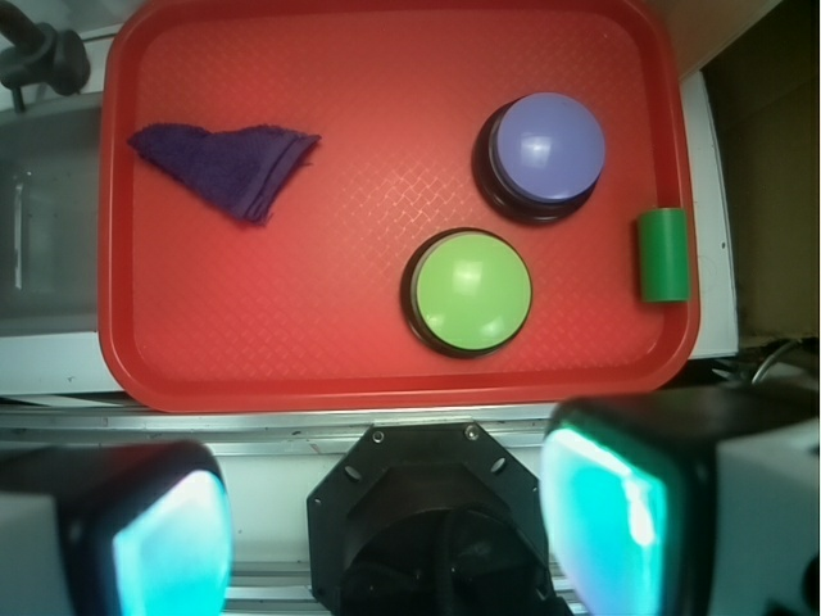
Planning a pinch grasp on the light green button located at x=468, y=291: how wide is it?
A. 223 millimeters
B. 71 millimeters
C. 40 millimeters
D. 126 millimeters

B. 71 millimeters

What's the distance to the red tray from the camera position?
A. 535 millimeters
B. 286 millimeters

B. 286 millimeters

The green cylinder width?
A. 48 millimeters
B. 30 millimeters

B. 30 millimeters

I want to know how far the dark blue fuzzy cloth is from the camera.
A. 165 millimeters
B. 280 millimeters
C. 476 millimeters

B. 280 millimeters

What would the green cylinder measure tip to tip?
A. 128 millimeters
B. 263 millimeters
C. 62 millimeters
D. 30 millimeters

C. 62 millimeters

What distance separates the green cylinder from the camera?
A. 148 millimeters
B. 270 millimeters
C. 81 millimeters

B. 270 millimeters

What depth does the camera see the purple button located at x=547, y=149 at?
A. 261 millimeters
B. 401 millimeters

A. 261 millimeters

